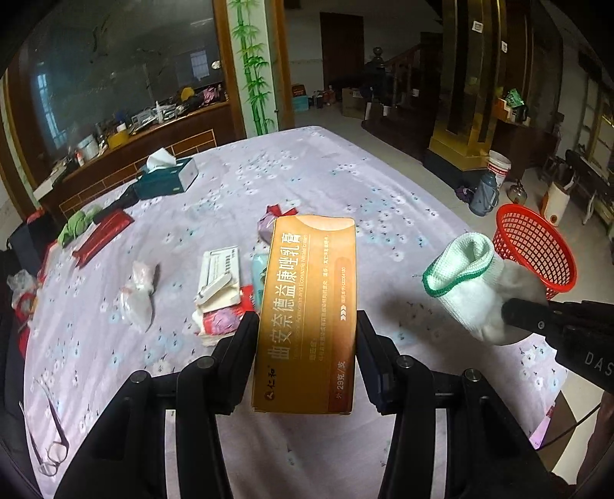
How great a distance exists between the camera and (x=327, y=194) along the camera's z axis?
405 millimetres

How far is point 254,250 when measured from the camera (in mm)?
326

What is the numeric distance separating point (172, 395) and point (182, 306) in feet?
0.762

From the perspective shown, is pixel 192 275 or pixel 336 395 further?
pixel 192 275

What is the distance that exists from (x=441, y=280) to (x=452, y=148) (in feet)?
6.897

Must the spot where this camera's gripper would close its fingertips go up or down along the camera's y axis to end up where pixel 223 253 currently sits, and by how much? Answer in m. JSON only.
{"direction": "up", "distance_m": 0.037}

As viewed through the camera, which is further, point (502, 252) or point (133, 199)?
point (133, 199)

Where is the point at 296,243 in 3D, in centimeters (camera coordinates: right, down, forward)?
(-0.5, -0.6, 12.6)

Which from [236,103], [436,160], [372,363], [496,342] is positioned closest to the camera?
[372,363]

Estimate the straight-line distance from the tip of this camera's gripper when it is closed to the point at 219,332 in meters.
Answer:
0.134

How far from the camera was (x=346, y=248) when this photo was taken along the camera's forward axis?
125mm

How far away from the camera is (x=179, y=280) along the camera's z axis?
0.295 metres

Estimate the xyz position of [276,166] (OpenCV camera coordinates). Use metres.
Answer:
(-0.065, -0.200, 0.502)

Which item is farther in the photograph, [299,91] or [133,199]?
[299,91]

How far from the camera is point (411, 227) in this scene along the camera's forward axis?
1.093 feet

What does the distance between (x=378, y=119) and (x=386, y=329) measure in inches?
129.36

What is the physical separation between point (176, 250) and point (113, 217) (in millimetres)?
254

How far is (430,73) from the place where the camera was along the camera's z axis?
6.909ft

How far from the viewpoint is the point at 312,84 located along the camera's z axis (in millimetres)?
3767

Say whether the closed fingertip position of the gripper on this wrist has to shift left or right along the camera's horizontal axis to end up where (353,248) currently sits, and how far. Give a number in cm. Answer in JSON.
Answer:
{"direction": "right", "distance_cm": 2.6}

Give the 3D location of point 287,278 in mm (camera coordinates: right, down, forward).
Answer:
(-9, 11, 116)

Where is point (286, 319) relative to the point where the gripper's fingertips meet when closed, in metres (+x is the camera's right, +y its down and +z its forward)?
(-0.009, -0.005, -0.024)

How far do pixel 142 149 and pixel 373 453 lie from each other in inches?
47.05

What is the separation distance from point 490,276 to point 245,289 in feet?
0.776

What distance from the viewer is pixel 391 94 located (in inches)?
99.72

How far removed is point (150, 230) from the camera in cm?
38.2

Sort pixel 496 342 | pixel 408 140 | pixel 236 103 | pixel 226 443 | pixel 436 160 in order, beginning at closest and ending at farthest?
pixel 496 342 < pixel 226 443 < pixel 236 103 < pixel 436 160 < pixel 408 140
